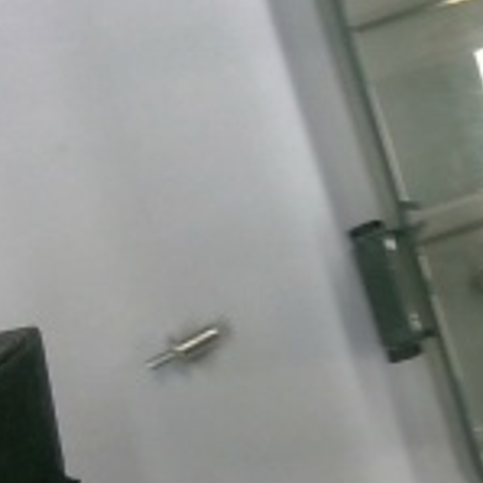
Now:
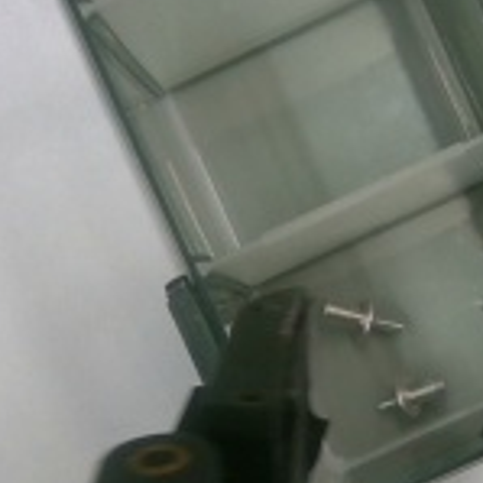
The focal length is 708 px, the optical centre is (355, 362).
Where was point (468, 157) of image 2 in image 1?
out of view
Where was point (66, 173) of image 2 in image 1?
[231, 103]
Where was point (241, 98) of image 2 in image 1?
[423, 48]
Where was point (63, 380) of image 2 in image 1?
[201, 316]
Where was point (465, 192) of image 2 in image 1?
out of view
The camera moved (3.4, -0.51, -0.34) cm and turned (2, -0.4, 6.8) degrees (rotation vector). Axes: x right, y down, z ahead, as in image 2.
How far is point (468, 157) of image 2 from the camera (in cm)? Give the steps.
Same point in image 1: out of view, so can't triangulate
Depth ~ 12.4 cm
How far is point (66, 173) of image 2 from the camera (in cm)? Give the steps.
Same point in image 1: (231, 103)
Lens distortion: small
Without the rotation = (231, 103) rotated by (-2, 0.4, -6.8) degrees = (210, 147)
Shift in x = 210 - 66 = 144 px
Pixels from centre = 210 - 355 = -145 px
Depth = (focal length * move right - pixels from centre * move ahead) / shift = (708 * 3.4 - (-145) * (-0.34)) / 144 = (2407.2 - 49.3) / 144 = 2357.9 / 144 = 16.4 cm
